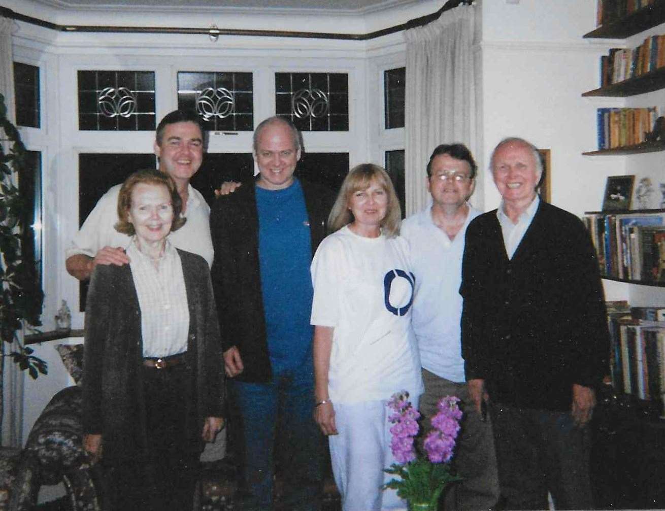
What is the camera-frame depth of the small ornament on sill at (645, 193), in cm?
299.0
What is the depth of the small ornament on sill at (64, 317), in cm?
377.7
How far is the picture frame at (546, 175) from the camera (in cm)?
324.8
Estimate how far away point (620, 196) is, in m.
3.148
